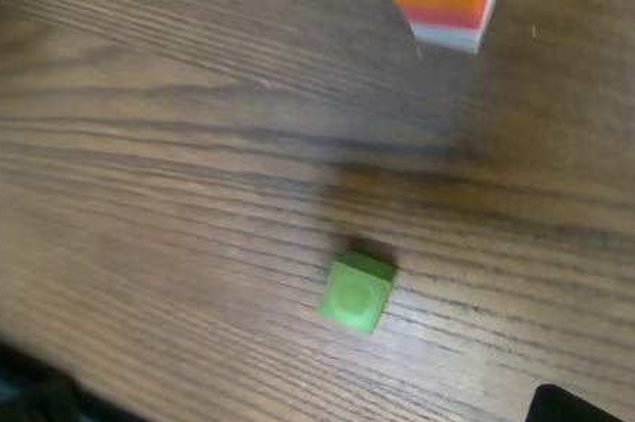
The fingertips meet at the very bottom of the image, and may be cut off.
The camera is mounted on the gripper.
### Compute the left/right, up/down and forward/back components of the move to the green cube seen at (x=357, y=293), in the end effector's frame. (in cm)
Right by 2.3cm; down by 3.1cm; forward by 9.6cm.

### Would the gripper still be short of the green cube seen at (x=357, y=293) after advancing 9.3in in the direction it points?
No.

